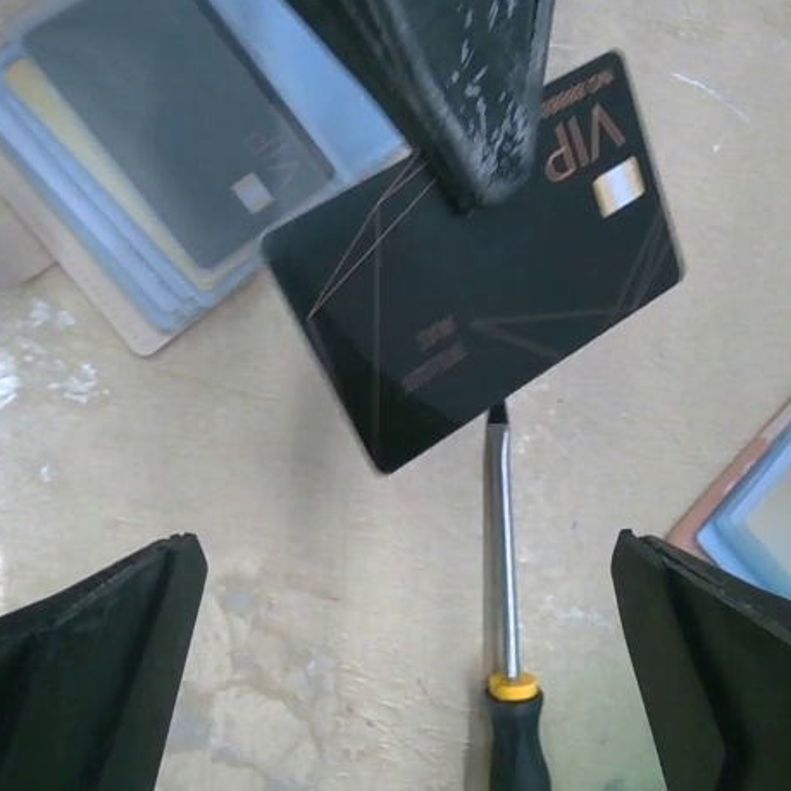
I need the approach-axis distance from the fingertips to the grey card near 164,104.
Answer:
5.3 inches forward.
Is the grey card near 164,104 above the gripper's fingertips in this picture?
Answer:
Yes.
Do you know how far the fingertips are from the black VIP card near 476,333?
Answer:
1.5 inches away.
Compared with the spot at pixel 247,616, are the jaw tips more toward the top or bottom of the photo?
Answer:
The jaw tips are nearer the top of the photo than the spot at pixel 247,616.
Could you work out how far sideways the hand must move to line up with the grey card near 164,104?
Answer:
Roughly 3.0 inches to the left.
